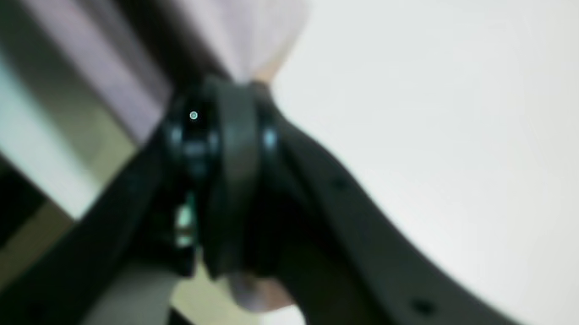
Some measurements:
The distance between the lens and the spot at pixel x=122, y=188 is 8 cm.
How much farther the spot at pixel x=384, y=125 is than the spot at pixel x=317, y=265 from the camera: 10 cm.
Looking through the camera, the spot at pixel x=408, y=56 is about 18 cm away.
The depth gap between the spot at pixel x=236, y=190 and the farther spot at pixel x=322, y=49 is 8 cm.
In camera coordinates, the spot at pixel x=406, y=131 has a depth of 18 cm.
The vector from the spot at pixel x=384, y=125 to the spot at pixel x=322, y=49 has a length of 4 cm.
